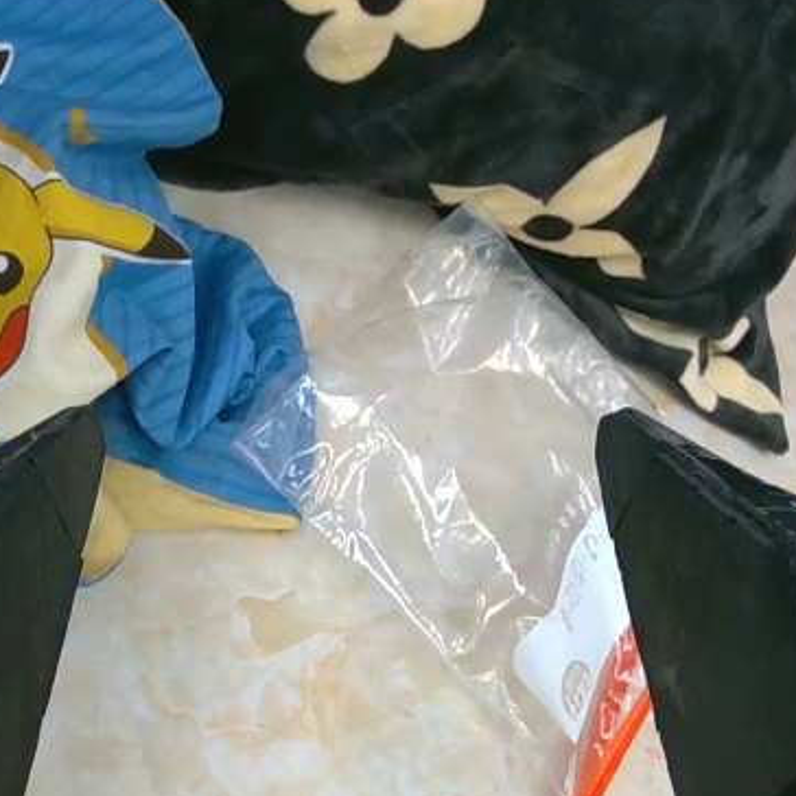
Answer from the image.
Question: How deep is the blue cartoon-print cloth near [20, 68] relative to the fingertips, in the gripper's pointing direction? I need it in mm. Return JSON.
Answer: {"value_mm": 277}

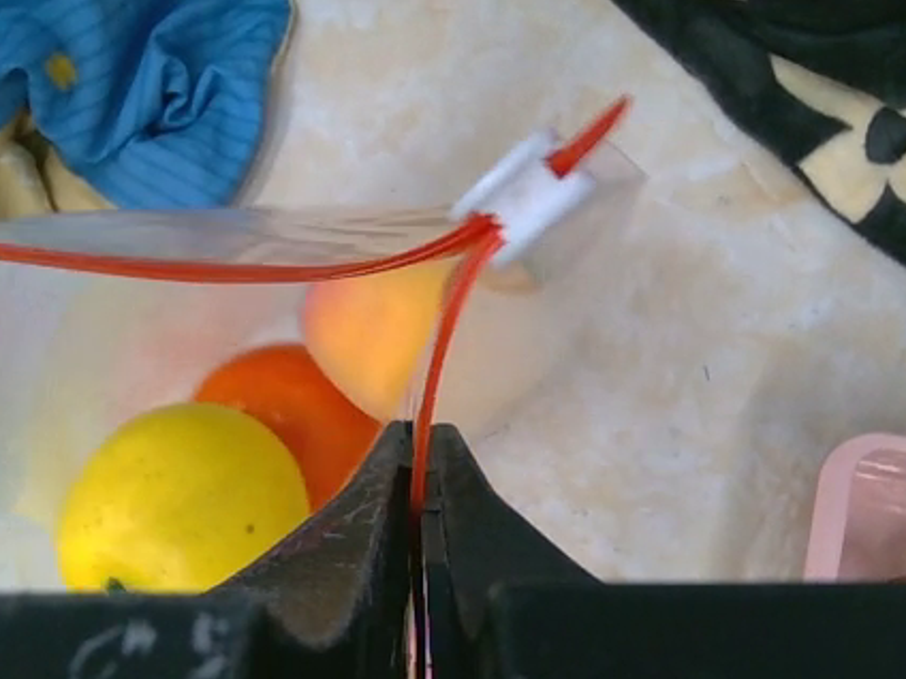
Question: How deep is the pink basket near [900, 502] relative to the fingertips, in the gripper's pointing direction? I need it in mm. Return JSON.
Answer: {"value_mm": 87}

